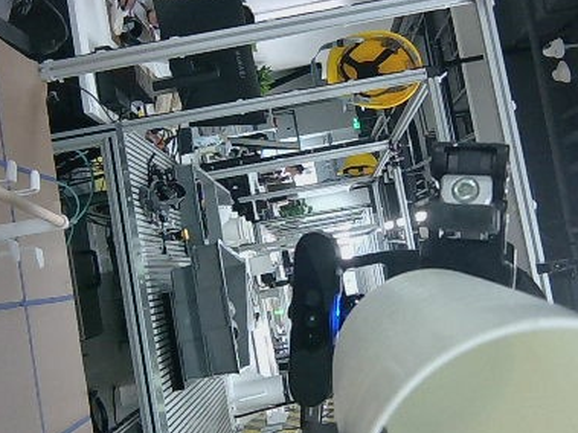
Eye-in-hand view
How far off is the spot at pixel (x=5, y=8) from whoever took this picture in feet? Round it. Don't use digits. -> four feet
How far off is the spot at pixel (x=159, y=320) from whoever took this picture in feet? Round it. Don't use digits. -> seven feet
How far off is the spot at pixel (x=49, y=31) from whoever took this picture in feet? Round it. Don't use digits. -> five feet
